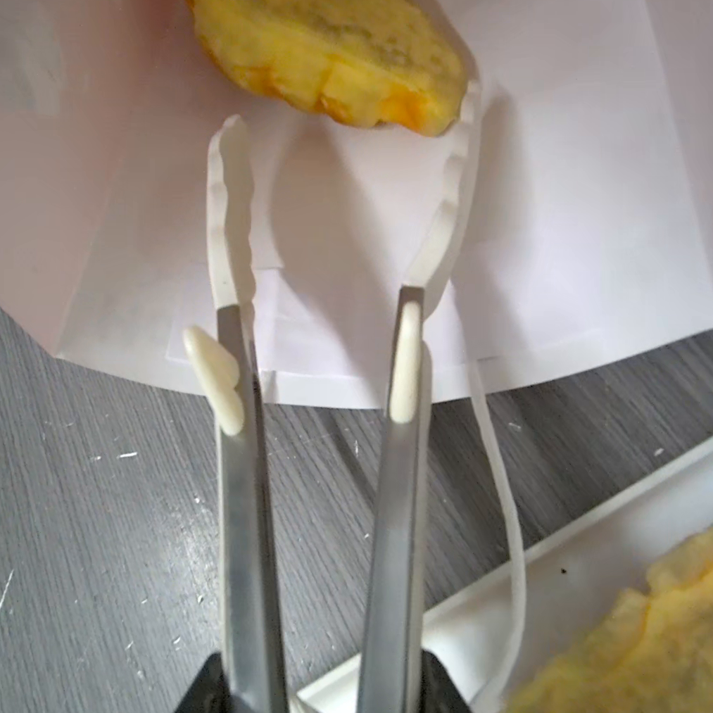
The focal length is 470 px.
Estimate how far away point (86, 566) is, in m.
0.207
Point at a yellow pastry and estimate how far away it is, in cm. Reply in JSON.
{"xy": [326, 43], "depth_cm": 16.2}
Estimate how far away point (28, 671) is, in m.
0.203
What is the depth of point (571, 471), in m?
0.154
